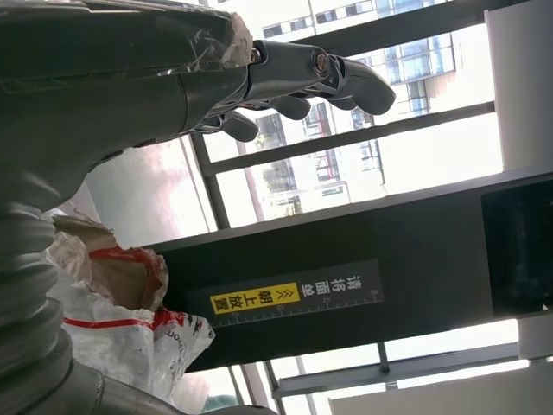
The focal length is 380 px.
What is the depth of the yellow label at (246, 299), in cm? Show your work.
True size ≈ 8.0 cm
Opposite edges: (213, 305), (297, 291)
Size in the image = √((297 - 213)² + (305 - 291)²) = 85 px
Distance = focal length × true size / size in the image = 380 × 8.0 / 85 = 35.8 cm
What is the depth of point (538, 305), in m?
0.314
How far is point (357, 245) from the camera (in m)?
0.314
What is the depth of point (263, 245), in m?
0.321
